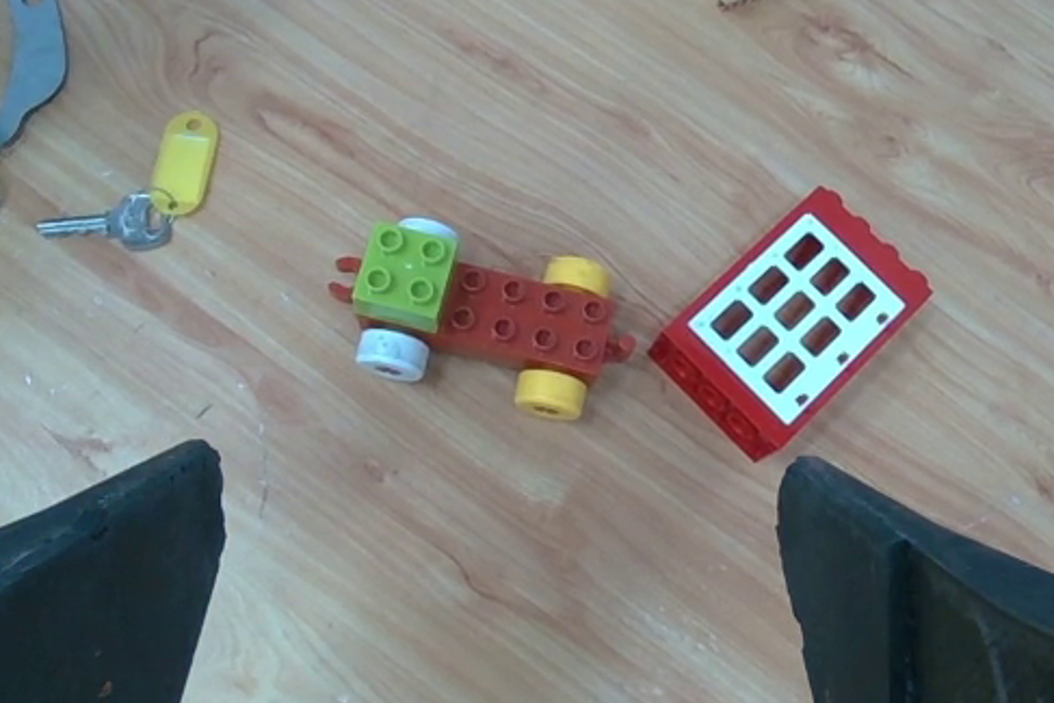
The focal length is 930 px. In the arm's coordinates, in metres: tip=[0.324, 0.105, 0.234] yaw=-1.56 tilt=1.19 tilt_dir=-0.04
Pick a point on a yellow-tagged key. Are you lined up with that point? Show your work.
Yellow-tagged key: at (191, 135)
Where the gripper would land if lowered vertically: (458, 580)
Error right in the picture ≈ -0.118 m
Error up in the picture ≈ 0.184 m
Picture right, in the arm's axes = (cos(yaw), sin(yaw)) = (cos(-1.56), sin(-1.56)) = (0.011, -1.000)
Picture up, in the arm's axes = (-sin(yaw), cos(yaw)) = (1.000, 0.011)
Move = error right · picture right + error up · picture up = -0.118 · (0.011, -1.000) + 0.184 · (1.000, 0.011) = (0.183, 0.120) m
Target = tip + move = (0.324, 0.105) + (0.183, 0.120) = (0.507, 0.225) m
Distance to move = √(0.183² + 0.120²) = 0.219 m
Lined up (within 0.02 m)? 0.219 ≥ 0.02, so no
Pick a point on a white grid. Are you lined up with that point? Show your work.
White grid: at (823, 364)
Where the gripper would land if lowered vertically: (458, 580)
Error right in the picture ≈ 0.137 m
Error up in the picture ≈ 0.079 m
Picture right, in the arm's axes = (cos(yaw), sin(yaw)) = (cos(-1.56), sin(-1.56)) = (0.011, -1.000)
Picture up, in the arm's axes = (-sin(yaw), cos(yaw)) = (1.000, 0.011)
Move = error right · picture right + error up · picture up = 0.137 · (0.011, -1.000) + 0.079 · (1.000, 0.011) = (0.081, -0.136) m
Target = tip + move = (0.324, 0.105) + (0.081, -0.136) = (0.405, -0.031) m
Distance to move = √(0.081² + (-0.136)²) = 0.158 m
Lined up (within 0.02 m)? 0.158 ≥ 0.02, so no
